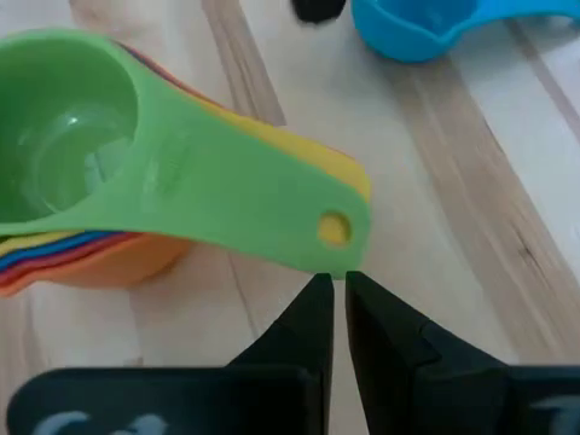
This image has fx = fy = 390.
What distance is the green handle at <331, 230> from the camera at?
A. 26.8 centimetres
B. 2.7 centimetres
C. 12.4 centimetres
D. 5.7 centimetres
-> C
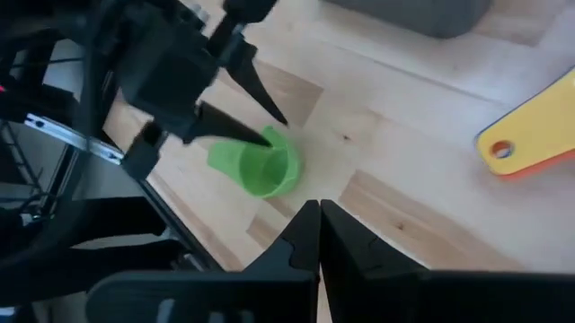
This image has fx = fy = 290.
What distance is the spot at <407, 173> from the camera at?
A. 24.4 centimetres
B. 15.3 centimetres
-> A
